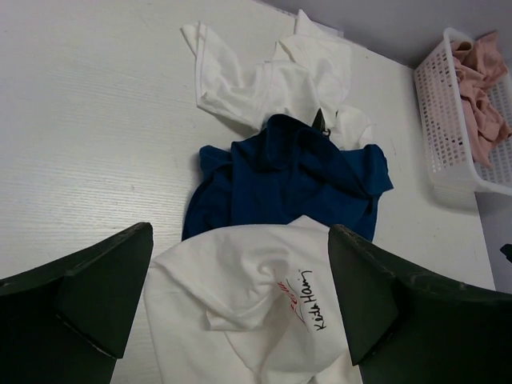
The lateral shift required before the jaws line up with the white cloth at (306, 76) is 0.089 m to the right.
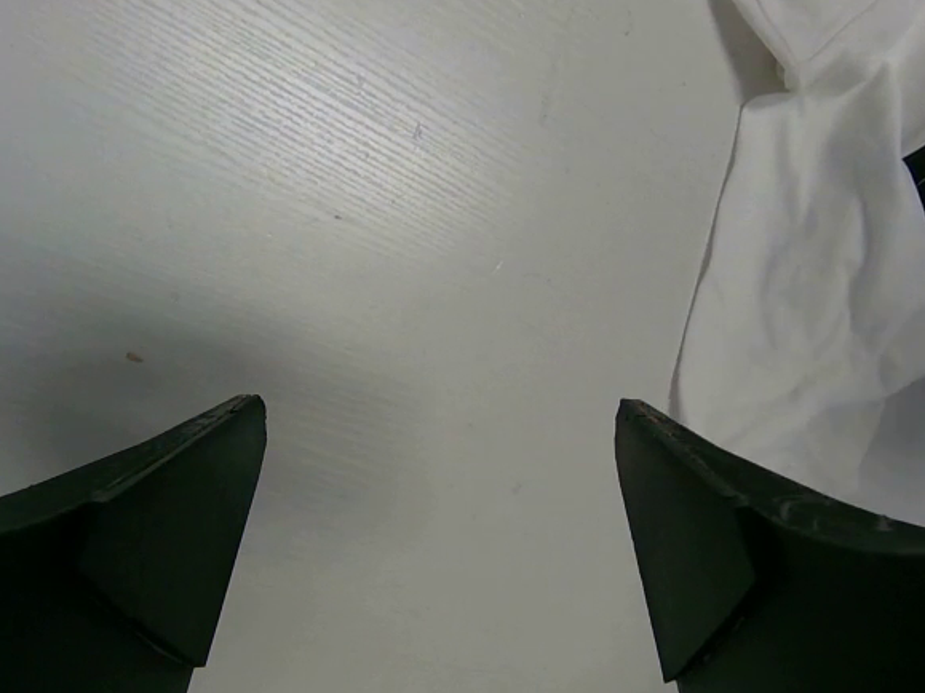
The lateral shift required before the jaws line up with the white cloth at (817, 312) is 0.221 m to the right.
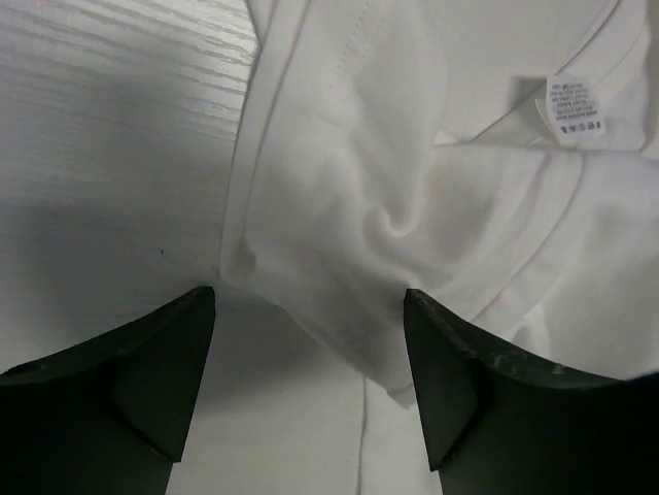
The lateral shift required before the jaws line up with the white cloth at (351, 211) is 0.016 m to the right.
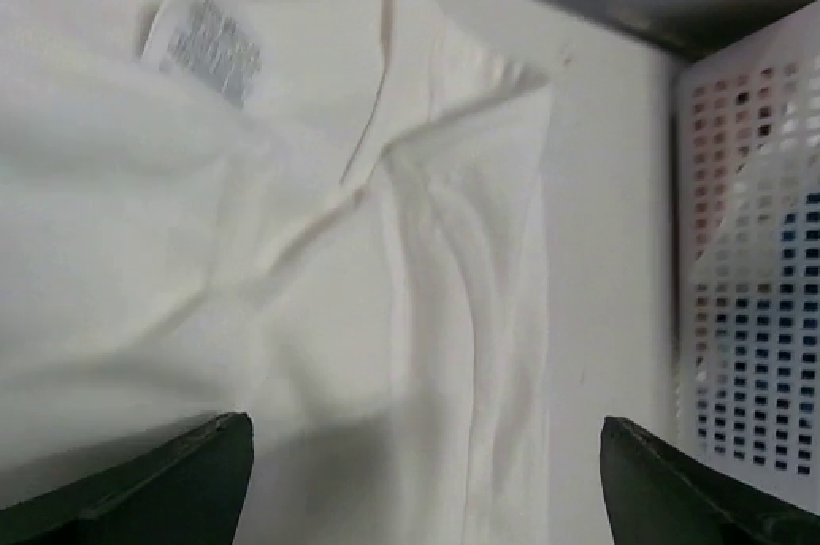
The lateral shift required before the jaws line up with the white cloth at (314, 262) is 0.031 m to the left.
